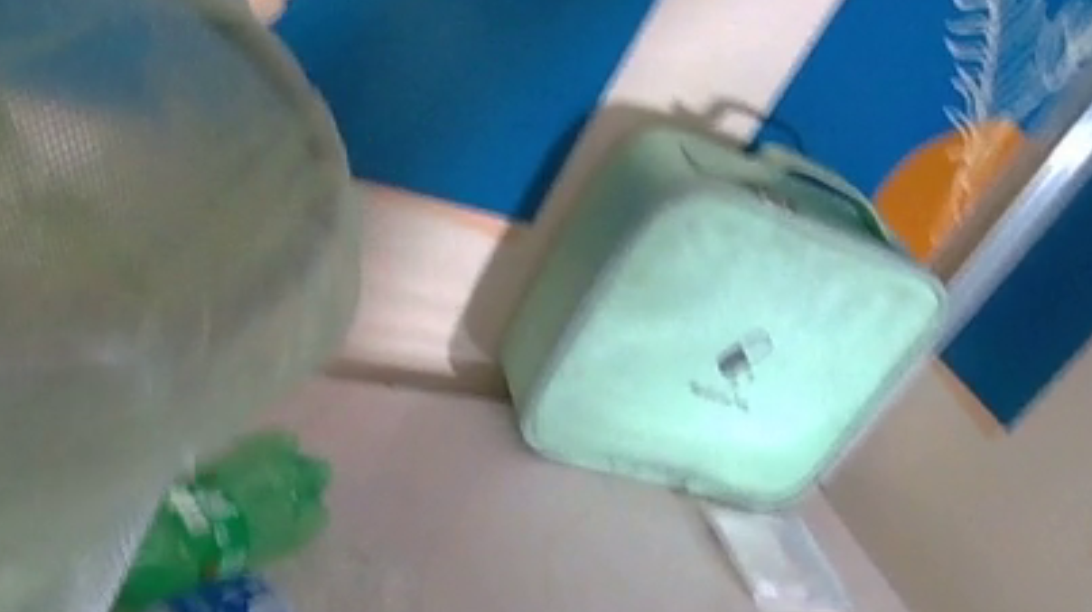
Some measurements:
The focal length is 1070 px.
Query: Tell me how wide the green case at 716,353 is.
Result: 27.4 centimetres
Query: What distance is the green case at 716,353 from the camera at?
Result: 71.2 centimetres
